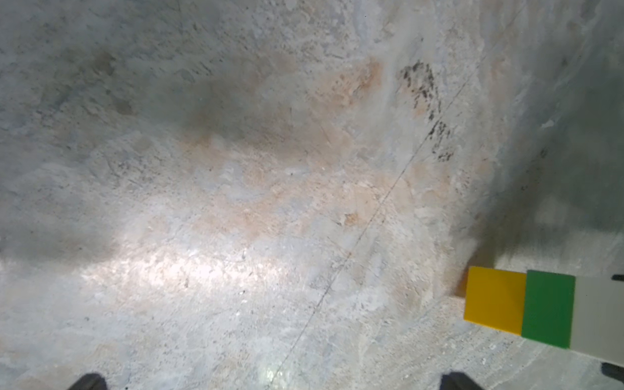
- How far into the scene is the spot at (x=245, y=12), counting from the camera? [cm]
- Roughly 11.7 cm.
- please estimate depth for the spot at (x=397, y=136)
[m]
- That's 0.169 m.
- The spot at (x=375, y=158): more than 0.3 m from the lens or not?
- no
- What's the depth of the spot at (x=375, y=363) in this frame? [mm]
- That's 216 mm.
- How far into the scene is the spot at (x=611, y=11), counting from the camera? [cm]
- Estimated at 21.8 cm.
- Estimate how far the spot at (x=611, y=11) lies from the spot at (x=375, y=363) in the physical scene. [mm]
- The distance is about 238 mm.
